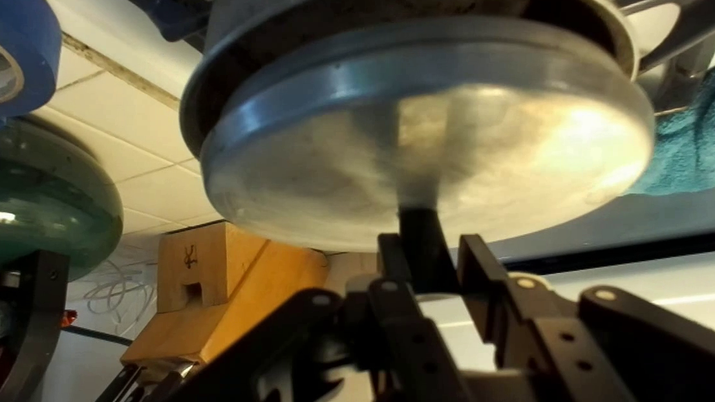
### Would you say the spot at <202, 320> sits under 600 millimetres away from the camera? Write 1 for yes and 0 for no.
1

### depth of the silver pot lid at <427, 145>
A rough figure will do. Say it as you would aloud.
One hundred twenty-seven millimetres.

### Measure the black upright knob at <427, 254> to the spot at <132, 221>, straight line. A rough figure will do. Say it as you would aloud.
Four hundred fifteen millimetres.

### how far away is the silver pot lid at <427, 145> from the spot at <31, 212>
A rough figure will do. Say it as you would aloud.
Two hundred fifty-one millimetres.

